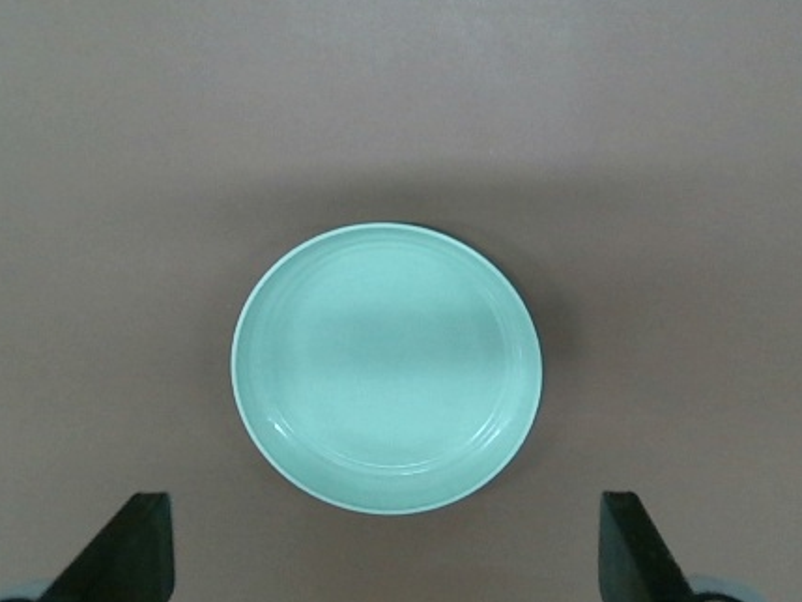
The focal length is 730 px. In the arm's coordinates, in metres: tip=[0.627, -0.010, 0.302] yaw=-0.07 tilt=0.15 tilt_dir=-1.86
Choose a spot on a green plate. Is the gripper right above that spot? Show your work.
Green plate: pixel (387, 348)
Going straight down, the gripper lands at: (432, 221)
Offset right in the image ≈ -0.030 m
Offset up in the image ≈ -0.083 m
Image right, in the arm's axes = (cos(yaw), sin(yaw)) = (cos(-0.07), sin(-0.07)) = (0.998, -0.070)
Image up, in the arm's axes = (-sin(yaw), cos(yaw)) = (0.070, 0.998)
Move = offset right × image right + offset up × image up = -0.030 × (0.998, -0.070) + (-0.083) × (0.070, 0.998) = (-0.036, -0.081) m
New position = tip + move = (0.627, -0.010) + (-0.036, -0.081) = (0.591, -0.091) m
Distance to move = √((-0.036)² + (-0.081)²) = 0.089 m
Lined up (within 0.02 m)? 0.089 ≥ 0.02, so no
